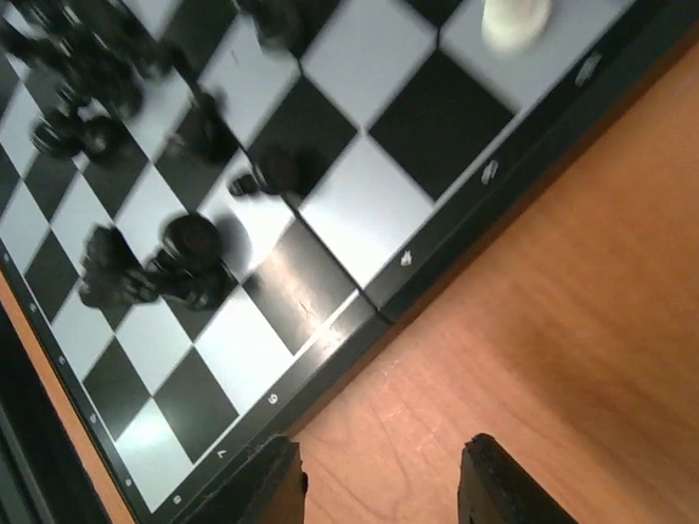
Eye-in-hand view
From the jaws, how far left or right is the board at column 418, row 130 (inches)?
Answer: 0.4 right
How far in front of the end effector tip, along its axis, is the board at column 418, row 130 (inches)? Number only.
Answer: 2.5
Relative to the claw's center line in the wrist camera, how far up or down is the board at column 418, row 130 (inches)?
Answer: 2.2 up
